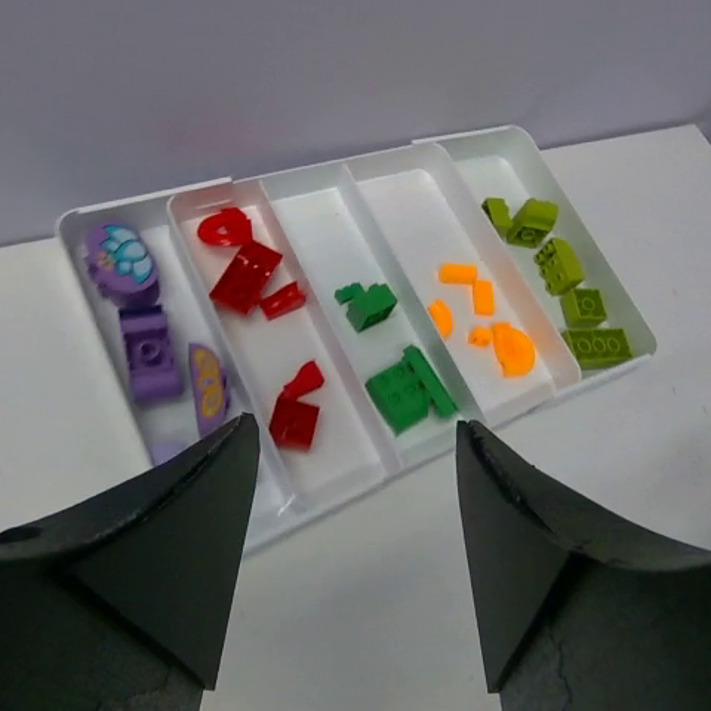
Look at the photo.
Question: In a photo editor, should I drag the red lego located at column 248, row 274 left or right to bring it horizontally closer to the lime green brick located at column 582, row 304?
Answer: right

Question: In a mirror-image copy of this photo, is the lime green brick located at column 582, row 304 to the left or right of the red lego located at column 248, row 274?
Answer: left

